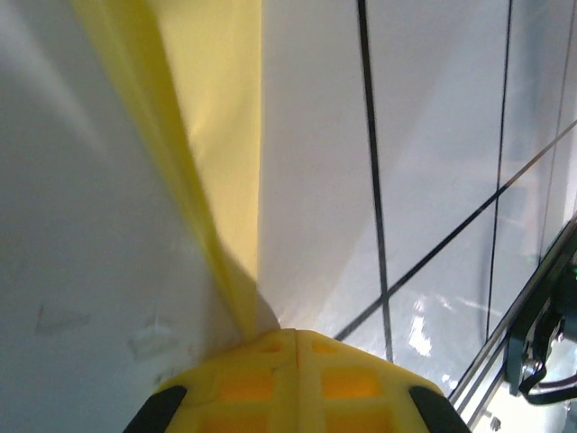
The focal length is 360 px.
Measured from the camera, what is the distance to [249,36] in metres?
0.068

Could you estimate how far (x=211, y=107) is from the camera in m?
0.066

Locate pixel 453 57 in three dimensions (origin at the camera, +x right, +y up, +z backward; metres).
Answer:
(0.058, 0.056, -0.123)

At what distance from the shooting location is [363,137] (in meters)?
0.098

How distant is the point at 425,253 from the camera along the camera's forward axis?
0.138m

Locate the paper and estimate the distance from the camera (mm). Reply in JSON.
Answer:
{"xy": [225, 109], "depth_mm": 69}

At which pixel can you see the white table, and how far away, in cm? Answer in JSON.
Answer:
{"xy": [433, 162], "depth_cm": 12.8}

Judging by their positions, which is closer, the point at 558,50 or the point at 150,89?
the point at 150,89

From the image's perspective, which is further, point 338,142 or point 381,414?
point 338,142

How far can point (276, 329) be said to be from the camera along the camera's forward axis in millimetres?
90

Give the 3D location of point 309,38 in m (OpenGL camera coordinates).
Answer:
(0.005, 0.040, -0.079)

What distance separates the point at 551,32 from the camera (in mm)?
186

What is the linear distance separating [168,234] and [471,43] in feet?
0.423

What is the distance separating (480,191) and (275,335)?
12.8 cm

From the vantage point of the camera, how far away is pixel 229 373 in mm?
71

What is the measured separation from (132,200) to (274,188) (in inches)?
1.23

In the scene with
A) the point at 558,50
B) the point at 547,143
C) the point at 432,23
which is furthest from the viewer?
the point at 547,143

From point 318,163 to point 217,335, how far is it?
47 millimetres

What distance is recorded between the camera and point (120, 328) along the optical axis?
0.207ft
